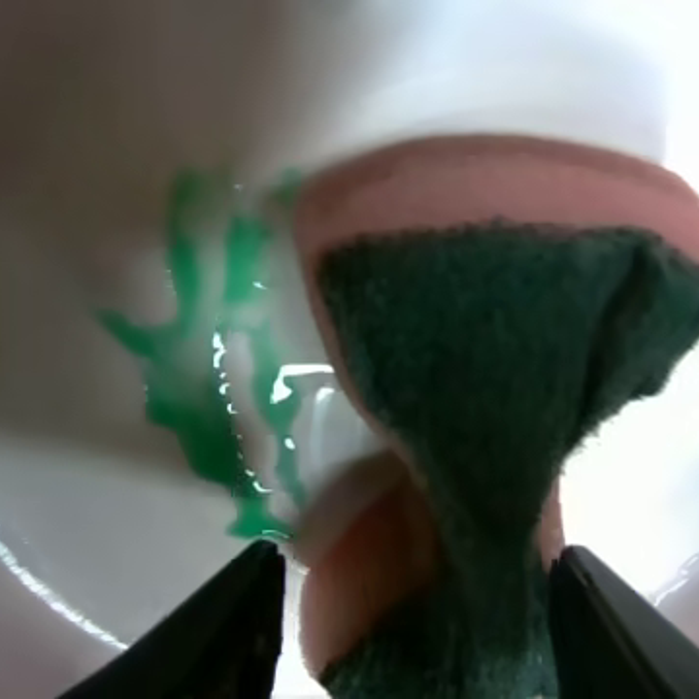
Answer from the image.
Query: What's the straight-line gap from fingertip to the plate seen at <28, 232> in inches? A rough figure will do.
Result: 3
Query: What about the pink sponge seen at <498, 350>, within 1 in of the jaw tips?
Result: Nope.
